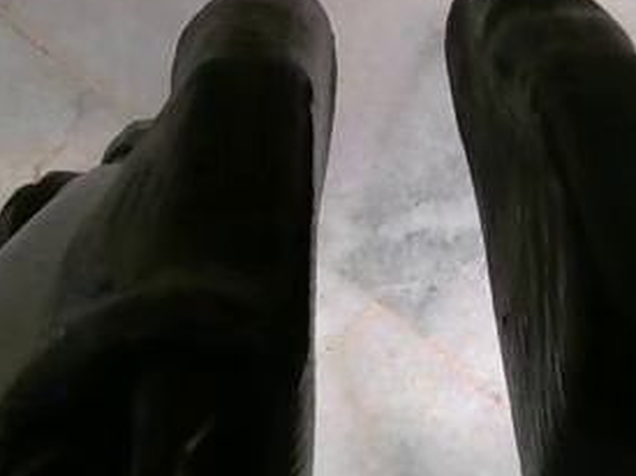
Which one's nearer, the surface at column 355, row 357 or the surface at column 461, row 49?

The surface at column 461, row 49 is closest.

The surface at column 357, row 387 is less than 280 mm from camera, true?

No

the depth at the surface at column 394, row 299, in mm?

Looks like 652 mm.

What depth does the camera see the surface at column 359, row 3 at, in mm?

Roughly 591 mm from the viewpoint.

